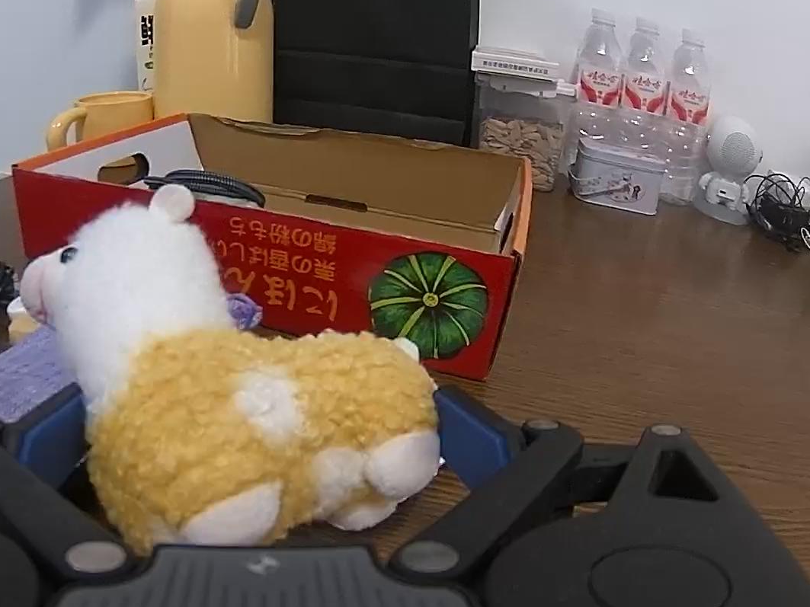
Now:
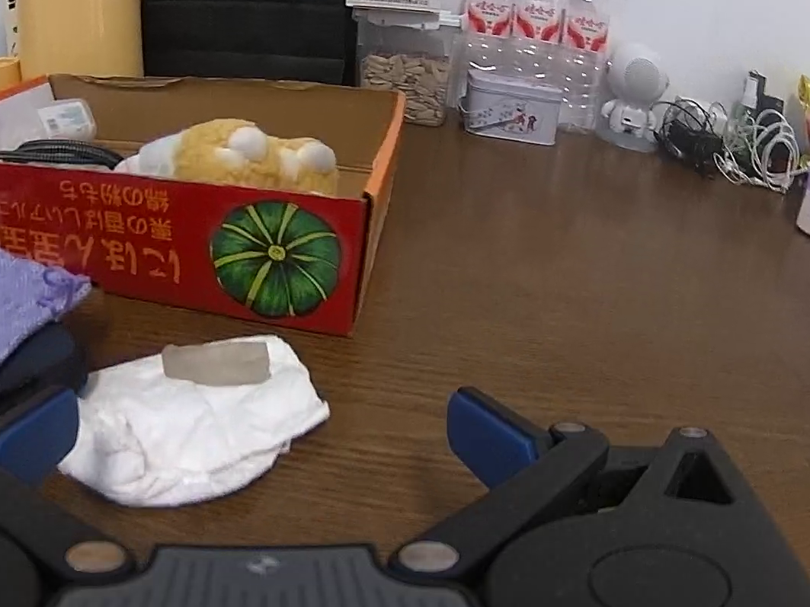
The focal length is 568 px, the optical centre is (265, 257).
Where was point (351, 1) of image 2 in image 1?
[476, 66]
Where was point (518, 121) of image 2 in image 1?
[624, 190]
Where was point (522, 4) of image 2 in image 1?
[630, 75]
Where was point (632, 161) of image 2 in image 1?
[725, 233]
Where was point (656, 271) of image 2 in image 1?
[745, 338]
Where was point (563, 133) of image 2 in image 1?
[664, 204]
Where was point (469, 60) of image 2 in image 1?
[579, 128]
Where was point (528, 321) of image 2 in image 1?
[635, 377]
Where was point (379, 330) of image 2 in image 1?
[507, 377]
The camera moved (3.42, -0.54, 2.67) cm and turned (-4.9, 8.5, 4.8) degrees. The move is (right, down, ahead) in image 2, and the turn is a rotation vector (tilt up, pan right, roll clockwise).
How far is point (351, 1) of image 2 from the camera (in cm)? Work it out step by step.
Same point in image 1: (476, 66)
Lens distortion: too large to triangulate
Depth by eye: about 52.8 cm
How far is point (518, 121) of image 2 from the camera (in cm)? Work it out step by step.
Same point in image 1: (624, 190)
Lens distortion: too large to triangulate
Depth by eye: about 55.7 cm
